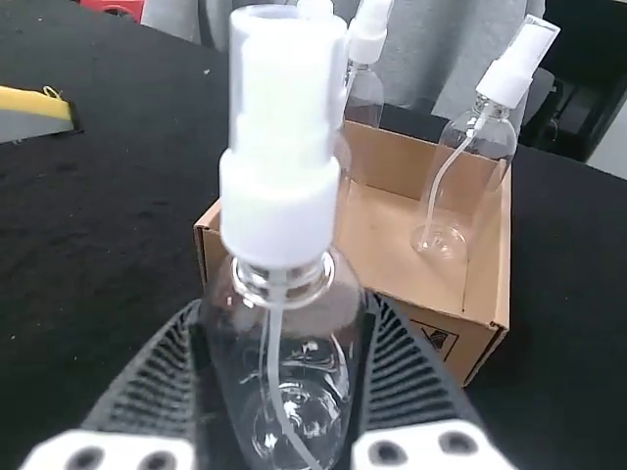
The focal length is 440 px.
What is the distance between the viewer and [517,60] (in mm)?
223

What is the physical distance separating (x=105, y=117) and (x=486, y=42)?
388 millimetres

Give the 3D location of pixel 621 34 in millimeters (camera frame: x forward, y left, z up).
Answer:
(998, -709, 441)

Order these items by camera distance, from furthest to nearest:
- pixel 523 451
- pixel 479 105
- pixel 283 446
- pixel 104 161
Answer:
pixel 104 161 → pixel 479 105 → pixel 523 451 → pixel 283 446

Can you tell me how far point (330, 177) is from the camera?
3.45 inches

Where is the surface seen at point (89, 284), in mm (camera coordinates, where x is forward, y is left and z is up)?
(251, 123, -31)

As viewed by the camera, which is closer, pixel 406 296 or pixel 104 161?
pixel 406 296

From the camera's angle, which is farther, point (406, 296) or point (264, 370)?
point (406, 296)

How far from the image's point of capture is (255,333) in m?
0.102

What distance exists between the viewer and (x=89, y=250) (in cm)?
27.0

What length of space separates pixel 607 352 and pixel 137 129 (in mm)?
363

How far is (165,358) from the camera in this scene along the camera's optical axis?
10.0 centimetres

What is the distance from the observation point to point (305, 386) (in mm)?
108

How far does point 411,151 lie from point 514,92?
0.089m

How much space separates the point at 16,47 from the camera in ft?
1.512

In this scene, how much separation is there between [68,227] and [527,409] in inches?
11.08

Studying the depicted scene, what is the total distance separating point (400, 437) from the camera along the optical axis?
0.246 feet

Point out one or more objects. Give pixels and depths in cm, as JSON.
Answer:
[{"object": "box", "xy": [446, 332], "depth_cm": 20.7}]
